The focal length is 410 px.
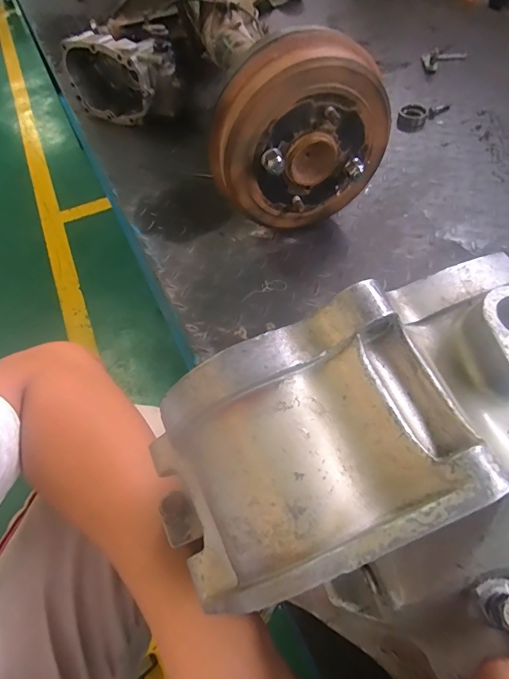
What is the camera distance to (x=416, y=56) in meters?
0.868

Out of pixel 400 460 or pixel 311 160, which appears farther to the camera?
pixel 311 160

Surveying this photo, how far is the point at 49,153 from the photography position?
185.8 cm

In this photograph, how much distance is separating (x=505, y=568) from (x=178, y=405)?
15.1 centimetres

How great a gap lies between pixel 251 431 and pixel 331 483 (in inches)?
1.26

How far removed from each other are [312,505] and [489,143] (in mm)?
768

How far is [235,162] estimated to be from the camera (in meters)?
0.464

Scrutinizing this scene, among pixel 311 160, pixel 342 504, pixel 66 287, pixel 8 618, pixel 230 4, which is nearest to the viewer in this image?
pixel 342 504

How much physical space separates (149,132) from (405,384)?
0.790 m

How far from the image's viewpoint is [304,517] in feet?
0.434

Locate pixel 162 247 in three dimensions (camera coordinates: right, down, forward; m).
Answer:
(-0.134, -0.134, 0.591)

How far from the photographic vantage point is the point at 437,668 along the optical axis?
0.682 feet

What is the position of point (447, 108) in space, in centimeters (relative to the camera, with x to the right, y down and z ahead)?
(35.7, -42.7, 74.8)

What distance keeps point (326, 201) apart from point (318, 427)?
1.517 ft

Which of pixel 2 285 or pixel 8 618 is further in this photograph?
pixel 2 285

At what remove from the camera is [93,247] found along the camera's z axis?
157.4 cm

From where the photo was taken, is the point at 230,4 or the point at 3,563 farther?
the point at 230,4

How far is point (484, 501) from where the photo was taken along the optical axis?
0.388 ft

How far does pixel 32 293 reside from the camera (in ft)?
5.546

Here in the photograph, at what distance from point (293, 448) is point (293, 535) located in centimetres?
2.7

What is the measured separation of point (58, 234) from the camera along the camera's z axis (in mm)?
1598

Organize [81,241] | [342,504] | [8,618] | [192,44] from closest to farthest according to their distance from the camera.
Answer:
[342,504]
[8,618]
[192,44]
[81,241]

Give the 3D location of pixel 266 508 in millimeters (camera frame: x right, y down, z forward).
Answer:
(4, 57, 136)
